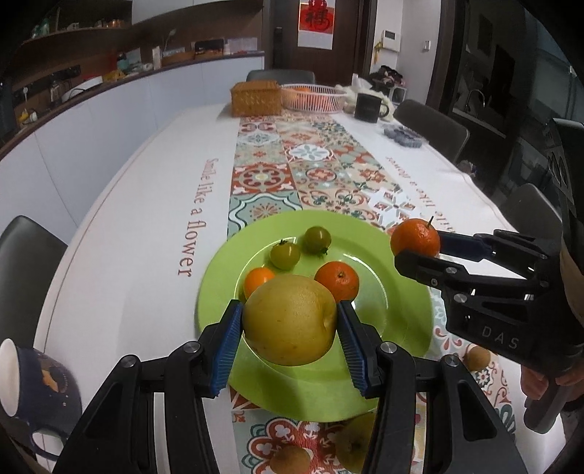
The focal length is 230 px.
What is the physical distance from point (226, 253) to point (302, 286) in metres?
0.132

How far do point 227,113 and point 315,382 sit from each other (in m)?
0.786

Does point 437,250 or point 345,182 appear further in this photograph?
point 345,182

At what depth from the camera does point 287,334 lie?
91 millimetres

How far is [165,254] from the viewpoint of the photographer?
240 mm

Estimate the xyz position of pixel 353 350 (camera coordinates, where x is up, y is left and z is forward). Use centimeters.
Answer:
(-4.1, -2.6, 8.2)

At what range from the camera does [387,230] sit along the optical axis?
0.280 meters

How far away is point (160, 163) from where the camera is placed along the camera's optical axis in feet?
1.317

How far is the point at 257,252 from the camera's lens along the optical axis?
22.8cm

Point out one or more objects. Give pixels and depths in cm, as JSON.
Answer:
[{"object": "yellow pear", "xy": [289, 325], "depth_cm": 9.2}]

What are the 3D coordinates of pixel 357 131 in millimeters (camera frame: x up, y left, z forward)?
(332, -192, 555)

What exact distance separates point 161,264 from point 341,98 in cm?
76.9

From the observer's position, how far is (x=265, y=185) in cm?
33.7

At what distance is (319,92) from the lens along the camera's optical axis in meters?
0.768

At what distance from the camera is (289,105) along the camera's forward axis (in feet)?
2.203

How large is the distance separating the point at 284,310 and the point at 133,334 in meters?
0.181

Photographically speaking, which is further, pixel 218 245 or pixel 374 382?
pixel 218 245

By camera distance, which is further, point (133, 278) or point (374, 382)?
point (133, 278)
